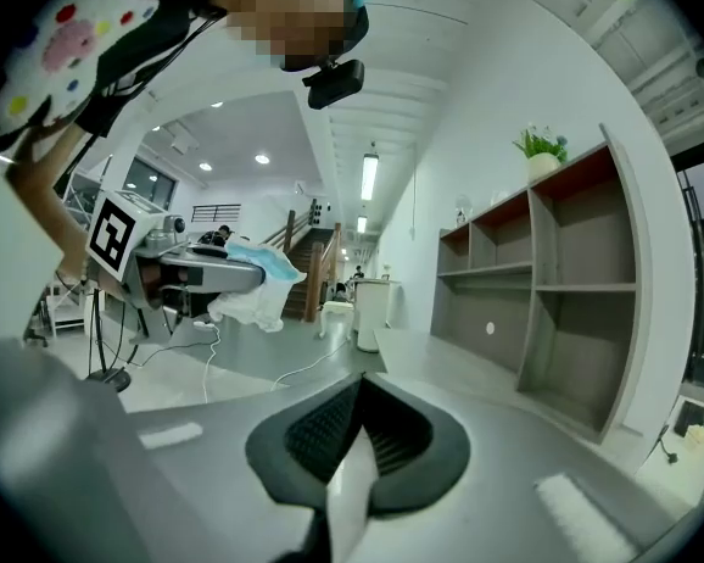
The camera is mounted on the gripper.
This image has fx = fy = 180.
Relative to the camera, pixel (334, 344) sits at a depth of 1.96 meters.
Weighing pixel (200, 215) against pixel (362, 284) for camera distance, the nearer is pixel (362, 284).
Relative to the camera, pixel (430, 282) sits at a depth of 1.33 meters.
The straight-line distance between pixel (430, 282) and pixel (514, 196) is 0.96 meters.
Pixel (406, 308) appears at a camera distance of 1.89 meters.
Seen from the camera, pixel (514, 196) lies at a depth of 0.41 meters.
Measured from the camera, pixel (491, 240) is 0.64 meters away.
